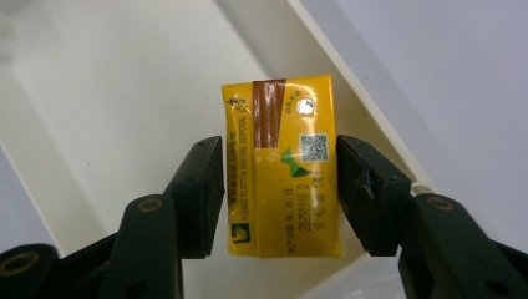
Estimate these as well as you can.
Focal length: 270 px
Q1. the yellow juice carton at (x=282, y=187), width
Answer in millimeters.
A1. ~39 mm

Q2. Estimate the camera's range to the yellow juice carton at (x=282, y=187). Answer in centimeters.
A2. ~9 cm

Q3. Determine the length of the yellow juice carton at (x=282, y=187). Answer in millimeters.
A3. ~66 mm

